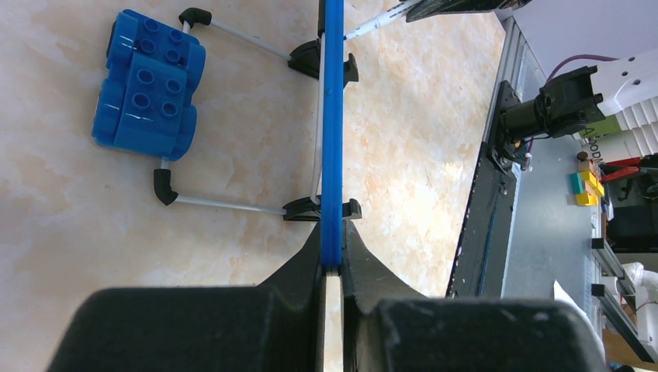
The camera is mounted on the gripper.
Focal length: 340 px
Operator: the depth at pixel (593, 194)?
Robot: Around 855 millimetres.
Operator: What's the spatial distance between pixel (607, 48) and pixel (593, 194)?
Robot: Around 353 millimetres.
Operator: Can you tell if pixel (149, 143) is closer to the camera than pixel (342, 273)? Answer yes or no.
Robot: No.
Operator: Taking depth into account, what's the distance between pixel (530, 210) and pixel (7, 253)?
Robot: Around 715 millimetres.
